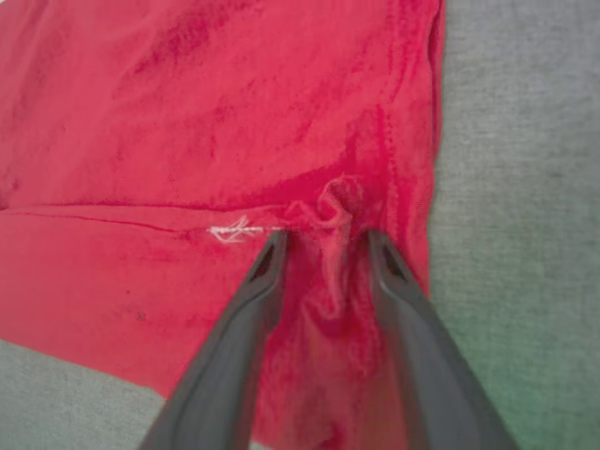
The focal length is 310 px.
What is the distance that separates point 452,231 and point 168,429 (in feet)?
0.283

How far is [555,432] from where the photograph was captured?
78 mm

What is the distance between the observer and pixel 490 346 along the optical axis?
0.085m

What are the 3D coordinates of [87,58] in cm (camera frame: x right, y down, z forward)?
(-11.1, -8.7, 16.3)

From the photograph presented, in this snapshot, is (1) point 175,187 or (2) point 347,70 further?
(1) point 175,187

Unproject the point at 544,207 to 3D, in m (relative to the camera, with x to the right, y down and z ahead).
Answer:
(0.071, -0.005, 0.083)

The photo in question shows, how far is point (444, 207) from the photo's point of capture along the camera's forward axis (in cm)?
9.3

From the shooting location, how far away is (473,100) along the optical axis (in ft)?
0.306

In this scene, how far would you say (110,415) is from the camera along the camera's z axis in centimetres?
14.2

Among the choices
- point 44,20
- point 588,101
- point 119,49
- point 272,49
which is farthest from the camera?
point 44,20

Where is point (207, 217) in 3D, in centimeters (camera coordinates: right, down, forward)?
(-3.6, -0.3, 12.3)

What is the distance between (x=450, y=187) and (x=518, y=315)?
0.043 m

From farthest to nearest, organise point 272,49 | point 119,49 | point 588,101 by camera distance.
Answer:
point 119,49, point 272,49, point 588,101

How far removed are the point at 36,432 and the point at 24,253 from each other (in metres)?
0.096

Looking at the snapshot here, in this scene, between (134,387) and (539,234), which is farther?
(134,387)

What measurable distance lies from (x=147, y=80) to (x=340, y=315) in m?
0.130

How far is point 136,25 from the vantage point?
14.4 cm

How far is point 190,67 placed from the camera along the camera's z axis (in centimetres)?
13.4

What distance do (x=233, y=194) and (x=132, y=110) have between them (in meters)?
0.065

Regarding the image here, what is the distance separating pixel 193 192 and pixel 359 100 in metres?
0.074

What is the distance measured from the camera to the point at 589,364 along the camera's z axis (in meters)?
0.076

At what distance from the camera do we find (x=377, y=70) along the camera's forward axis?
4.06 inches

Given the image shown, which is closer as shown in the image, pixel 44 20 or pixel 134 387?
pixel 134 387
